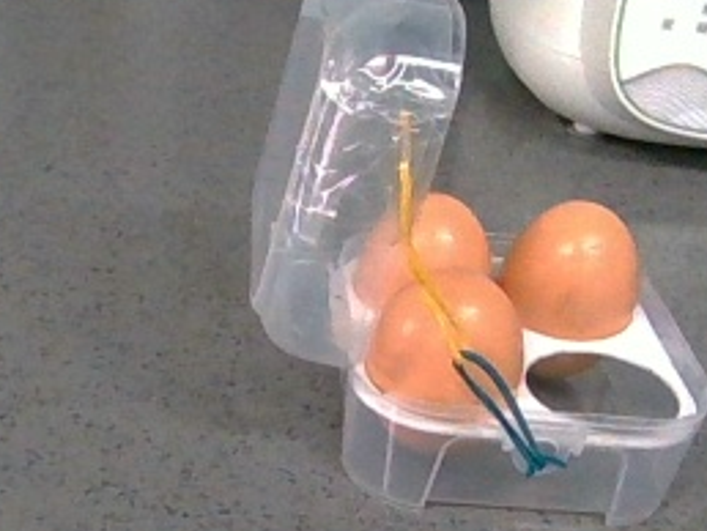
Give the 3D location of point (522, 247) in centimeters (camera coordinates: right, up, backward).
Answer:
(5.1, 0.5, -35.4)

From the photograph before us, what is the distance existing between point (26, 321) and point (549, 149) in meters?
0.30

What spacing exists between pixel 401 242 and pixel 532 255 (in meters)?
0.06

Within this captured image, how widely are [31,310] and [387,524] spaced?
0.495 feet

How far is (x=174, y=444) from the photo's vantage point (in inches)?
12.60

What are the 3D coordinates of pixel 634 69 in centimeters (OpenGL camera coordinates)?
(12.4, 8.7, -52.2)

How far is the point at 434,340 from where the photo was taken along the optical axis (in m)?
0.30

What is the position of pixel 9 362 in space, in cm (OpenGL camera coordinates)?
(-11.2, -3.2, -34.5)

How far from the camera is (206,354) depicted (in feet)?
1.19

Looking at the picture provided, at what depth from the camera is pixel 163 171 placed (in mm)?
487

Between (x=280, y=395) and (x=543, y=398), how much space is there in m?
0.08

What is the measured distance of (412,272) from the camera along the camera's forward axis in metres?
0.31

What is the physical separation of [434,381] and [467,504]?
0.04 m

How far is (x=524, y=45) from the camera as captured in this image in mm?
573

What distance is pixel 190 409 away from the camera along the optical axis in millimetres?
336

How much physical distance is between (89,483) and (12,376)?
59 millimetres

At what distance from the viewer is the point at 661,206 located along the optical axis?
1.703ft

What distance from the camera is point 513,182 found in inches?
20.64
